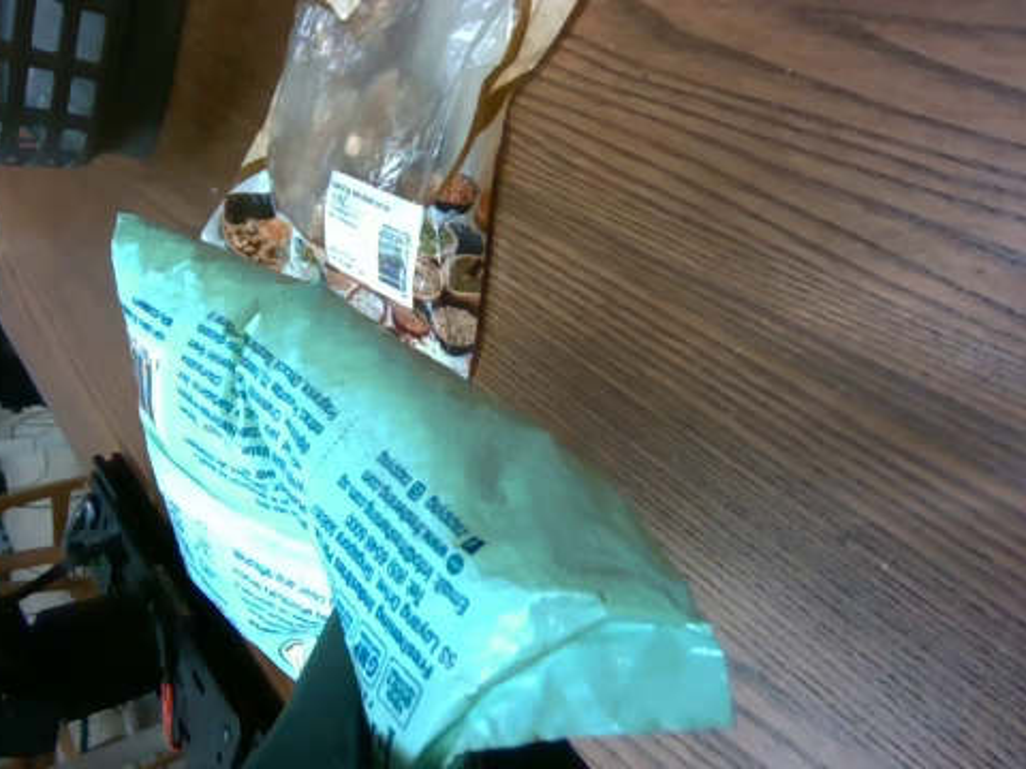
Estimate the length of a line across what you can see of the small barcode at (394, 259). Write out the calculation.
Actual span: about 2.2 cm
Edges: (394, 229), (394, 289)
Apparent span = 289 - 229 = 60 px
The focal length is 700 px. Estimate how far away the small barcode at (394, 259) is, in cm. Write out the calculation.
Distance from the camera = focal length * actual span / apparent span = 700 * 2.2 / 60 = 25.7 cm
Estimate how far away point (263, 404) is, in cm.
9.6
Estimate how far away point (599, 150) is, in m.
0.224
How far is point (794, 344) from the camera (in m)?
0.185
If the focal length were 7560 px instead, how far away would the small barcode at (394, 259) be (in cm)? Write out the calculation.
Distance from the camera = focal length * actual span / apparent span = 7560 * 2.2 / 60 = 277.2 cm
